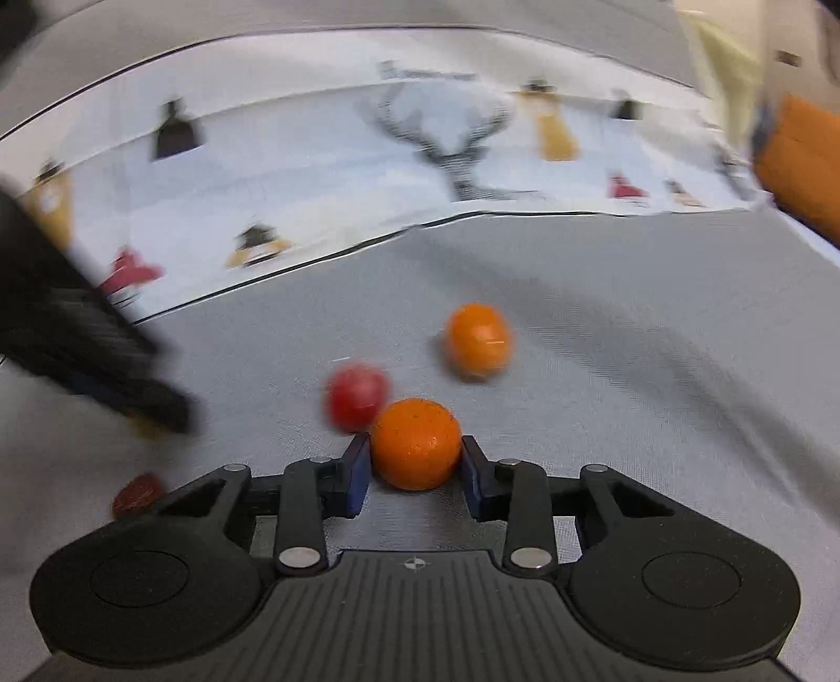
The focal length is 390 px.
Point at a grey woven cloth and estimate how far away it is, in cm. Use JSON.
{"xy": [678, 347], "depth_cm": 19.7}
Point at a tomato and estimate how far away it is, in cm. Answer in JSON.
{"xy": [357, 389], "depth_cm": 17.7}
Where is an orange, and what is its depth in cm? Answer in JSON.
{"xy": [415, 436], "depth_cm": 12.6}
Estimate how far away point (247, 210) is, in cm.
34.1
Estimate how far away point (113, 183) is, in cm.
28.6
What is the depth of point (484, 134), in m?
0.408
